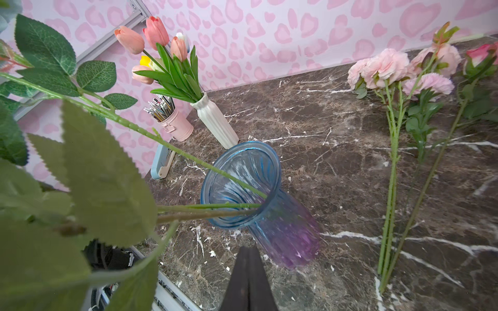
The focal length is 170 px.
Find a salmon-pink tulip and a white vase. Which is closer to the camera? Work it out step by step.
Salmon-pink tulip: at (128, 37), depth ~ 30.3 cm
White vase: at (210, 114), depth ~ 48.7 cm
Comparison: 30.3 < 48.7
Closer to the camera: salmon-pink tulip
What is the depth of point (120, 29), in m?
0.296
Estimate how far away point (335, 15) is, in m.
0.505
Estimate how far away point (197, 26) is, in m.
0.713
